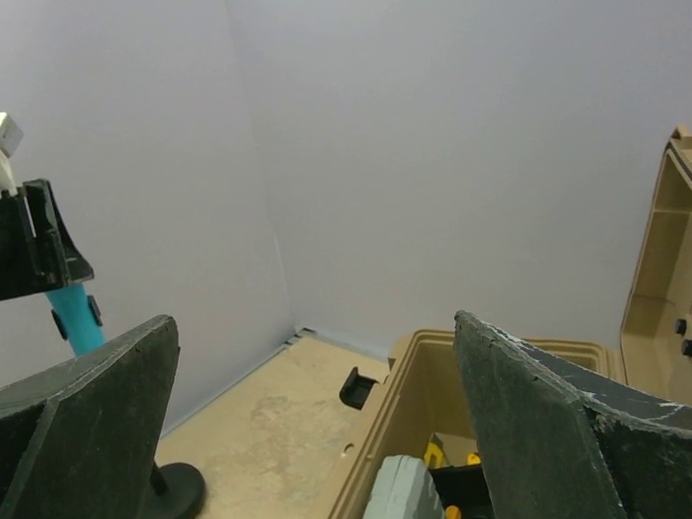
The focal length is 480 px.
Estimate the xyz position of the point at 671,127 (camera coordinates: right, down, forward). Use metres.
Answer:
(0.315, -0.128, 0.485)

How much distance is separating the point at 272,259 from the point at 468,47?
1.873 feet

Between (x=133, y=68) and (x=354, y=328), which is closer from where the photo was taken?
(x=133, y=68)

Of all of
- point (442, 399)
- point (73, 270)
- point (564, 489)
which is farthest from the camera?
point (442, 399)

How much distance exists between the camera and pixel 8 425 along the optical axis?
2.53 inches

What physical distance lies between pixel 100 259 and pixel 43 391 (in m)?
0.726

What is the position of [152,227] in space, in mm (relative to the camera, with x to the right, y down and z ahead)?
(-323, -54, 785)

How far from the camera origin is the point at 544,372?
3.88 inches

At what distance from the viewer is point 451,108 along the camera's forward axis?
2.042 feet

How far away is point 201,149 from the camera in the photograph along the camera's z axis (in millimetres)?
830

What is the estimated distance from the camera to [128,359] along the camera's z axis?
0.103 meters

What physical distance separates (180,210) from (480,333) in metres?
0.768

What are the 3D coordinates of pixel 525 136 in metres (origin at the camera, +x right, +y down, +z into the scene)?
(0.210, -0.144, 0.578)

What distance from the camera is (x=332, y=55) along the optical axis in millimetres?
707

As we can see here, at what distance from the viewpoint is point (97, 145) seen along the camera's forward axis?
2.280 ft

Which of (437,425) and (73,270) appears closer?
(73,270)

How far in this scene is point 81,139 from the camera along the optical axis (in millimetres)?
677

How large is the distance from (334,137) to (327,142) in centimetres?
2.3

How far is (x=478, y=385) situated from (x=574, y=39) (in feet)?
1.627

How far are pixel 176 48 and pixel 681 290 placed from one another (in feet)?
2.477

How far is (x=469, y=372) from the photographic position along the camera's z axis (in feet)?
0.446

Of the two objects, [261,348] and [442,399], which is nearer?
[442,399]

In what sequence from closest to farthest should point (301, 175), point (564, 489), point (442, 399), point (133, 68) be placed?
point (564, 489), point (442, 399), point (133, 68), point (301, 175)
